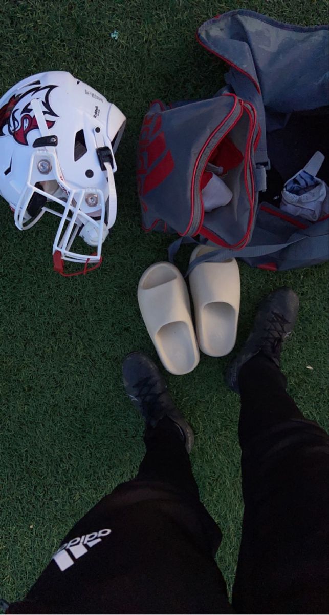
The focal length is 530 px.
Of the helmet chin strap near <110, 181> and the black cleat near <267, 331>, the one with the larger depth is the black cleat.
Of the white foam slide sandal near <168, 316> and the red zipper on bag near <249, 197>, the one with the larger depth is the white foam slide sandal.
Of pixel <48, 136> and pixel <135, 236>, the one with the larger depth is pixel <135, 236>.
